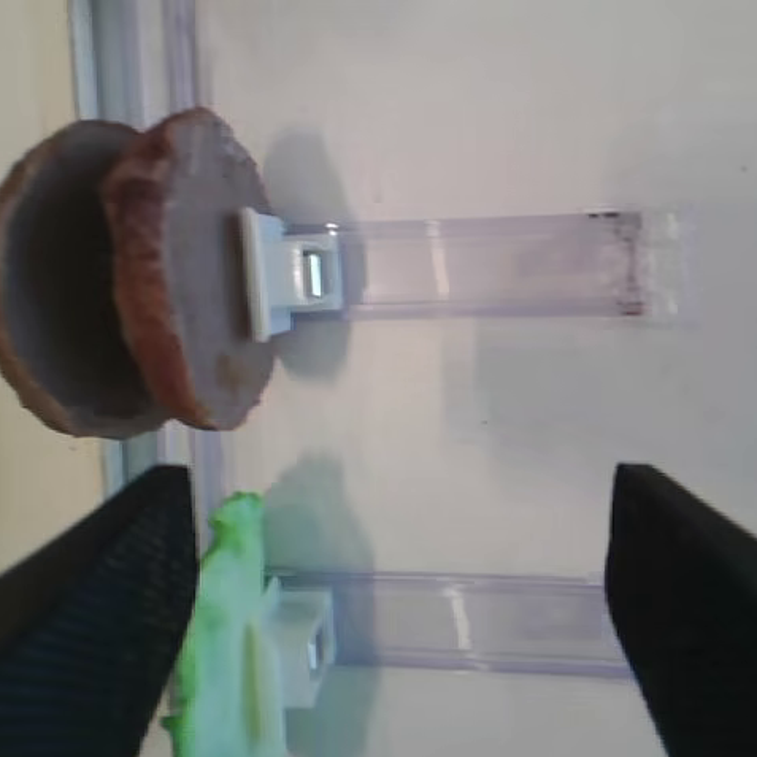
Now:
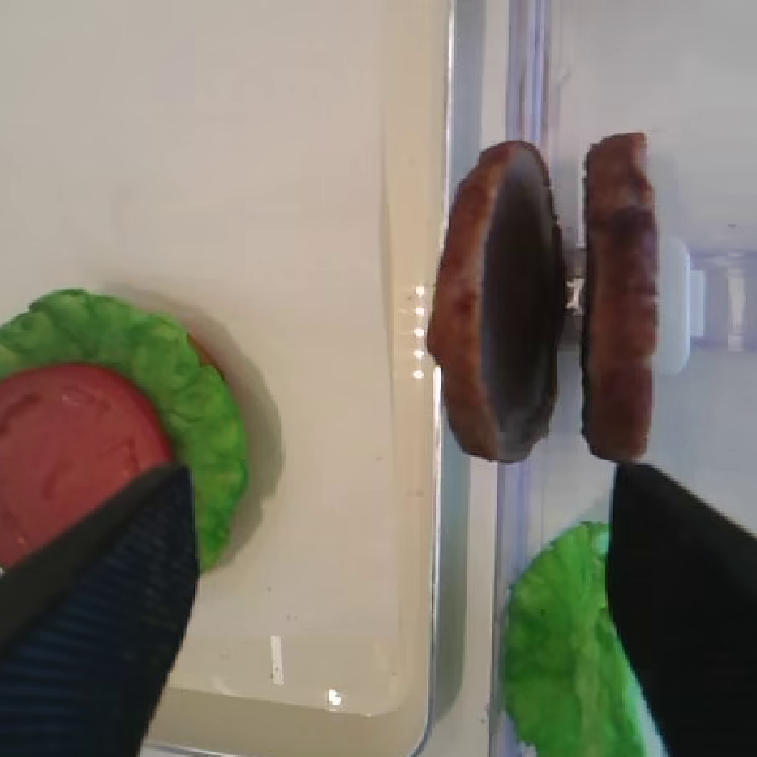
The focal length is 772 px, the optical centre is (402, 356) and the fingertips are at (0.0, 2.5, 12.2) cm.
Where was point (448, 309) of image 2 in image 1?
out of view
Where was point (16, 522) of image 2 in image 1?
out of view
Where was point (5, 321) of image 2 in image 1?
out of view
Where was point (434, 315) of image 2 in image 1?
out of view
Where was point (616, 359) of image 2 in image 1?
[139, 327]
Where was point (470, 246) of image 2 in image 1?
out of view
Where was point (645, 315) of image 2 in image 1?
[150, 281]
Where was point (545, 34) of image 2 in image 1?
[189, 20]
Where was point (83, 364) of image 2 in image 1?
out of view
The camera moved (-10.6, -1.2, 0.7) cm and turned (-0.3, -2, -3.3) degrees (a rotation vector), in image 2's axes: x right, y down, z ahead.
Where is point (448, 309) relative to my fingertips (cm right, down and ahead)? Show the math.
Same point in image 1: out of view, so can't triangulate
Estimated depth ≈ 18.3 cm
Right of the camera = (x − centre x) × depth ÷ focal length = (448 − 402) × 18.3 ÷ 772 = 1.1 cm
Down from the camera = (y − centre y) × depth ÷ focal length = (309 − 356) × 18.3 ÷ 772 = -1.1 cm
From the fingertips = (right, down, depth) − fingertips = (1.1, -1.1, 18.3) − (0.0, 2.5, 12.2) = (1.1, -3.6, 6.1) cm
Between the fingers? no
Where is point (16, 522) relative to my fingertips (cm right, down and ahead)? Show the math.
Same point in image 1: out of view, so can't triangulate
Estimated depth ≈ 28.5 cm
Right of the camera ≈ -14.1 cm
Down from the camera ≈ 6.1 cm
From the fingertips = (right, down, depth) − fingertips = (-14.1, 6.1, 28.5) − (0.0, 2.5, 12.2) = (-14.1, 3.6, 16.3) cm
Between the fingers? no
